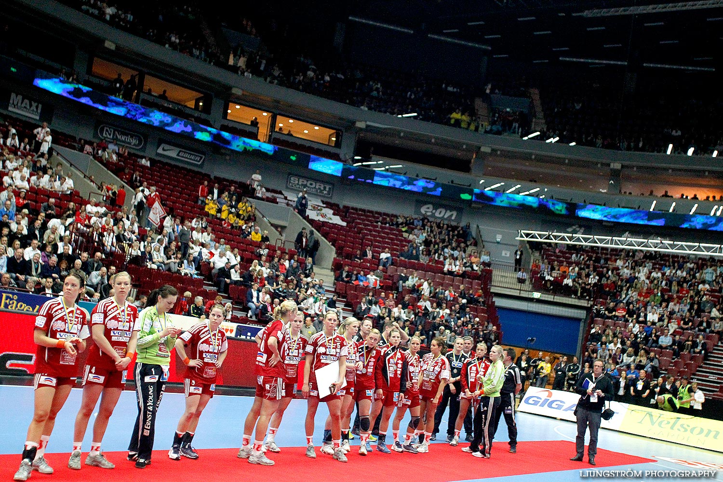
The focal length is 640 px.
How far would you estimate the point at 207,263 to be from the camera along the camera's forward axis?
64.6 ft

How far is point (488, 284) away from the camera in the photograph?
29641 millimetres

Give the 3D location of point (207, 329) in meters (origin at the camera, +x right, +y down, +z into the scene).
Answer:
(-1.75, 1.01, 7.21)

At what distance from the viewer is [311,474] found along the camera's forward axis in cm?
707

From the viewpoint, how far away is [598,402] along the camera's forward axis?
11.1 m

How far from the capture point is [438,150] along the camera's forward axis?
116ft

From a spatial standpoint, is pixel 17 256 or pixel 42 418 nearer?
pixel 42 418

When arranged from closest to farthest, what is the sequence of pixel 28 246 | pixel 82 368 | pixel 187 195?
pixel 82 368
pixel 28 246
pixel 187 195

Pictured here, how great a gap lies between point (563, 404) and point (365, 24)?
27.1 m

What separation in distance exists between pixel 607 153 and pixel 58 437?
104 ft

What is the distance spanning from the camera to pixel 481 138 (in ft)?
110

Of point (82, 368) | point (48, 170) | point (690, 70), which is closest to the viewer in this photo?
point (82, 368)

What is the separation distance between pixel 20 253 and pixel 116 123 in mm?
15602

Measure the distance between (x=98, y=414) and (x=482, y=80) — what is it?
123 ft

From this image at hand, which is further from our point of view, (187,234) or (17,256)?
(187,234)

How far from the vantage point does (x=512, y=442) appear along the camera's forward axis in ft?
37.4

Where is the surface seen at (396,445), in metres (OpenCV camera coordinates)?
(0.54, 3.13, 9.79)

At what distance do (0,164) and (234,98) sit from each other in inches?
591

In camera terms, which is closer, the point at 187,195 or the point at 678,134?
the point at 187,195

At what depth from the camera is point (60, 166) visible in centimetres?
1956

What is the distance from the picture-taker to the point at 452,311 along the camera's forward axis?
2453cm

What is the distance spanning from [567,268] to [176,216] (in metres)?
18.7

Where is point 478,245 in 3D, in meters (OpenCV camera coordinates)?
(6.09, 0.24, 33.25)
